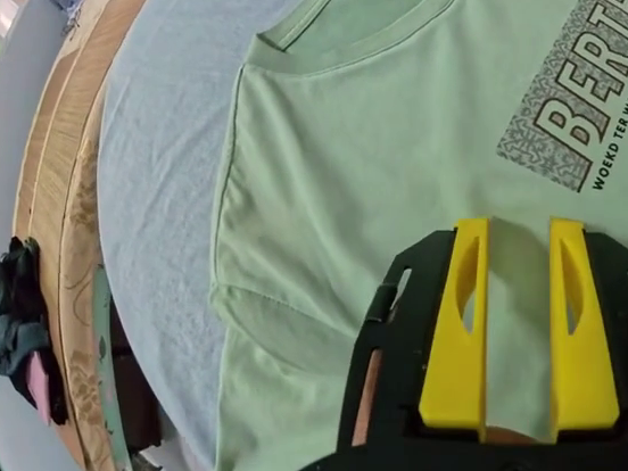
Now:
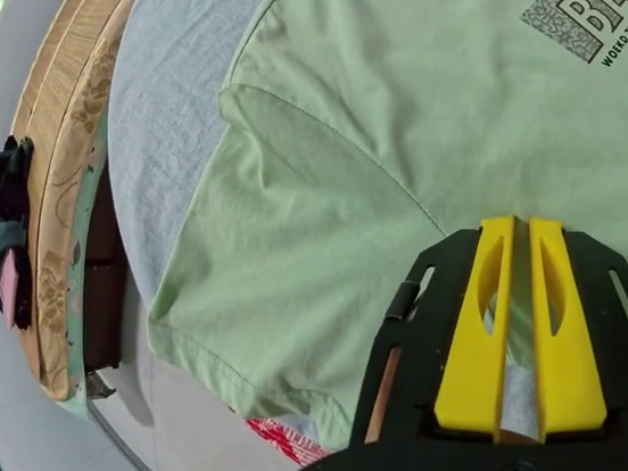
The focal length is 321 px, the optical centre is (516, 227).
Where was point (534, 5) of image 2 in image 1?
[508, 129]
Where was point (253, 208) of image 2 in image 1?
[280, 395]
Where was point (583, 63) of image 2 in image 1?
[572, 194]
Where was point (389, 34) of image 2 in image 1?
[360, 202]
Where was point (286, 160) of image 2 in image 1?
[297, 366]
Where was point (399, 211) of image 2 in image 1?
hidden
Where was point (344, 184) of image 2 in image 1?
hidden
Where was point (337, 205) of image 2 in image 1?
hidden
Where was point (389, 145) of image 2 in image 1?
hidden
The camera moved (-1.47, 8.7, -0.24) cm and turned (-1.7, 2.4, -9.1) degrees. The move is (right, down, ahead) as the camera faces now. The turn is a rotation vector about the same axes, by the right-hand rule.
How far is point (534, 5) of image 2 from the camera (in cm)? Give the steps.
Same point in image 1: (508, 129)
Lens distortion: too large to triangulate
Estimated depth: about 19.1 cm
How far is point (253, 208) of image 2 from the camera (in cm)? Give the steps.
Same point in image 1: (280, 395)
Lens distortion: too large to triangulate
Estimated depth: about 15.2 cm
